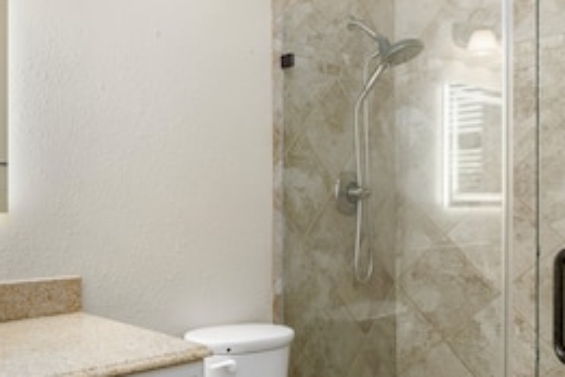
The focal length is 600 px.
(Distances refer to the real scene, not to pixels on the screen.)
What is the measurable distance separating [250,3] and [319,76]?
0.36 meters

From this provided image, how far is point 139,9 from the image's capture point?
71.9 inches

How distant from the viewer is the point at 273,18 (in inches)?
89.8

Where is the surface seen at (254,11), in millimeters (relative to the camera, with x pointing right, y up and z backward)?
(-119, 625, -2207)

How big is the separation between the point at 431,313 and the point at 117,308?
3.48ft

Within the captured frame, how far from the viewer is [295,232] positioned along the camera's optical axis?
7.49 ft

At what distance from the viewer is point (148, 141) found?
6.01ft

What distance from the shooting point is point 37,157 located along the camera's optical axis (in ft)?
5.05

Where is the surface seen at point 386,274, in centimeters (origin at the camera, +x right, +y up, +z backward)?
(33, -30, -225)

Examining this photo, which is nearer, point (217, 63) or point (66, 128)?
point (66, 128)

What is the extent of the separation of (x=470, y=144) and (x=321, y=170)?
0.49 meters

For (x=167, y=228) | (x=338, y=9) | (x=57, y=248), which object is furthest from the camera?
(x=338, y=9)

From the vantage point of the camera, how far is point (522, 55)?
2.49m

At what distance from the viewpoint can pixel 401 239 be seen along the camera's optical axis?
2.20 meters

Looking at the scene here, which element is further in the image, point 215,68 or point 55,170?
point 215,68

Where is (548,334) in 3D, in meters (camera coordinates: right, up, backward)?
(0.89, -0.52, -2.40)

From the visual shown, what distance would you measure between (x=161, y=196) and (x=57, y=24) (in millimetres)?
601

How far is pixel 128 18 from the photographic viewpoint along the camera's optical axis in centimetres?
179

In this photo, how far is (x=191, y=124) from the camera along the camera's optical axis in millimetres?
1969

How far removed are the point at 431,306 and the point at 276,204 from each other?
2.02 ft

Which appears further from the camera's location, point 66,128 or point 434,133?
point 434,133

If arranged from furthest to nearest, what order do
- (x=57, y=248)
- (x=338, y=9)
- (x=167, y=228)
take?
(x=338, y=9)
(x=167, y=228)
(x=57, y=248)

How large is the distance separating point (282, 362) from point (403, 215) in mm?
648
